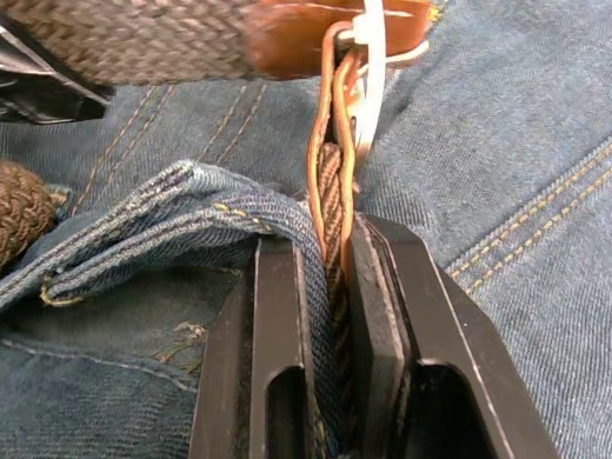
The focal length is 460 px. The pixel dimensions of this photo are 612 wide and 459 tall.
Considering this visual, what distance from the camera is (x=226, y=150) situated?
0.169 m

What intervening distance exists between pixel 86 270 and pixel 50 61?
0.184ft

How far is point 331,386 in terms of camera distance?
74mm

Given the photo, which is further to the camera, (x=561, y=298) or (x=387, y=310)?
(x=561, y=298)

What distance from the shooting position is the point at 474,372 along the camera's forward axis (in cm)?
5.9

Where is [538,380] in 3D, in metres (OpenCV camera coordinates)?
(0.059, 0.038, 0.119)

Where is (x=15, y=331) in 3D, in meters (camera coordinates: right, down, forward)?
(-0.070, 0.025, 0.108)

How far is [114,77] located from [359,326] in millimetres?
94

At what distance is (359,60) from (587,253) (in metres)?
0.092

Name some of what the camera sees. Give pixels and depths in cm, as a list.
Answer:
- buckle (368,35): 9.2 cm

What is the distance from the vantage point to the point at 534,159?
0.155 metres

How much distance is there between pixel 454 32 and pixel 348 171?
0.132m

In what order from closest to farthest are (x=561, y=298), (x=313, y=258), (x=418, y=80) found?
(x=313, y=258) → (x=561, y=298) → (x=418, y=80)

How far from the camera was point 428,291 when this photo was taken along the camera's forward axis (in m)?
0.068

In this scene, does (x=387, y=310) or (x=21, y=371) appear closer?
(x=387, y=310)

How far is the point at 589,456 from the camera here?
0.111 meters

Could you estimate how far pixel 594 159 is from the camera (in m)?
0.155

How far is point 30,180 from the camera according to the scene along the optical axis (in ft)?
0.428
